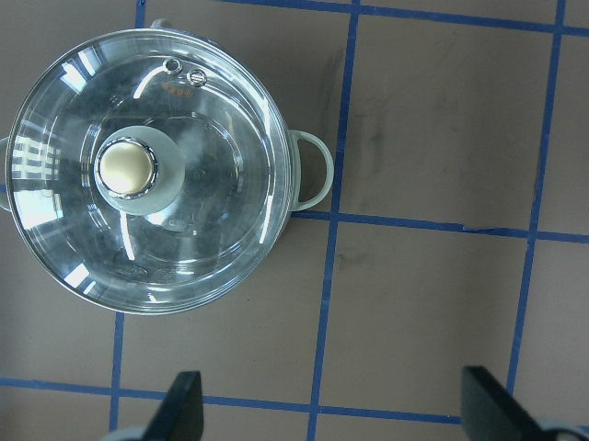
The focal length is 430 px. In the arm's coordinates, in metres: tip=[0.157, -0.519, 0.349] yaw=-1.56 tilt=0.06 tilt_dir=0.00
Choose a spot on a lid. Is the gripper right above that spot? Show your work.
Lid: at (213, 184)
Where the gripper would land: (307, 260)
Error right in the image ≈ -0.092 m
Error up in the image ≈ 0.088 m
Image right, in the arm's axes = (cos(yaw), sin(yaw)) = (cos(-1.56), sin(-1.56)) = (0.011, -1.000)
Image up, in the arm's axes = (-sin(yaw), cos(yaw)) = (1.000, 0.011)
Move = error right * image right + error up * image up = -0.092 * (0.011, -1.000) + 0.088 * (1.000, 0.011) = (0.087, 0.093) m
Goal = tip + move = (0.157, -0.519) + (0.087, 0.093) = (0.244, -0.426) m
Distance to move = sqrt(0.087^2 + 0.093^2) = 0.127 m
Lined up (within 0.02 m)? 0.127 >= 0.02, so no
